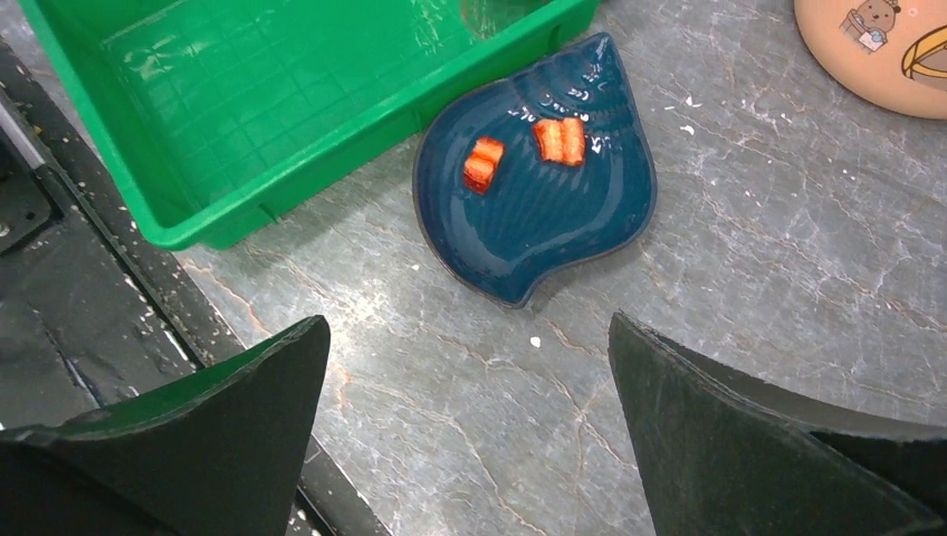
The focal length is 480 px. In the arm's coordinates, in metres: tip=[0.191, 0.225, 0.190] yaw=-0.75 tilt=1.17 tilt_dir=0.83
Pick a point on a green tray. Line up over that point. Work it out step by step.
Green tray: pixel (241, 95)
Spot straight below the gripper: (471, 371)
Error right in the picture ≈ -0.181 m
Error up in the picture ≈ 0.214 m
Picture right, in the arm's axes = (cos(yaw), sin(yaw)) = (cos(-0.75), sin(-0.75)) = (0.732, -0.682)
Picture up, in the arm's axes = (-sin(yaw), cos(yaw)) = (0.682, 0.732)
Move = error right · picture right + error up · picture up = -0.181 · (0.732, -0.682) + 0.214 · (0.682, 0.732) = (0.013, 0.280) m
New position = tip + move = (0.191, 0.225) + (0.013, 0.280) = (0.204, 0.505) m
Distance to move = √(0.013² + 0.280²) = 0.280 m
Lined up to begin with (within 0.02 m)? 0.280 ≥ 0.02, so no
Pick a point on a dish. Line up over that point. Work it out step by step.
Dish: pixel (557, 214)
Spot straight below the gripper: (471, 371)
Error right in the picture ≈ 0.060 m
Error up in the picture ≈ 0.107 m
Picture right, in the arm's axes = (cos(yaw), sin(yaw)) = (cos(-0.75), sin(-0.75)) = (0.732, -0.682)
Picture up, in the arm's axes = (-sin(yaw), cos(yaw)) = (0.682, 0.732)
Move = error right · picture right + error up · picture up = 0.060 · (0.732, -0.682) + 0.107 · (0.682, 0.732) = (0.117, 0.037) m
New position = tip + move = (0.191, 0.225) + (0.117, 0.037) = (0.308, 0.262) m
Distance to move = √(0.117² + 0.037²) = 0.123 m
Lined up to begin with (within 0.02 m)? 0.123 ≥ 0.02, so no
